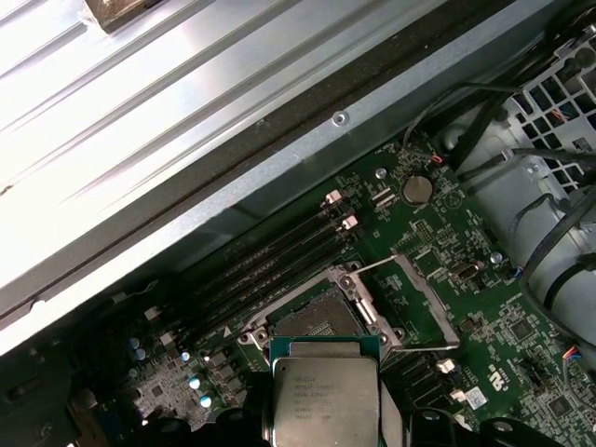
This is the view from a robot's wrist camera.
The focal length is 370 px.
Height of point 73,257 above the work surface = 7 inches.
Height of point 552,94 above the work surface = 2 inches.
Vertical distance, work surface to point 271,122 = 7 inches.
